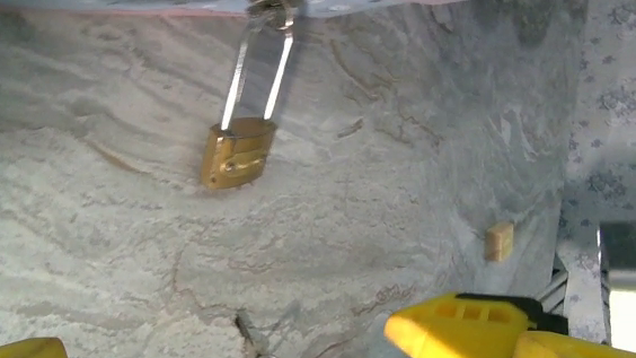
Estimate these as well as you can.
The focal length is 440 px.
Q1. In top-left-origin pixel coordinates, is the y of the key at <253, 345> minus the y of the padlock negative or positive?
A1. positive

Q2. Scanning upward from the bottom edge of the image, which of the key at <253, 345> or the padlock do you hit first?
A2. the key

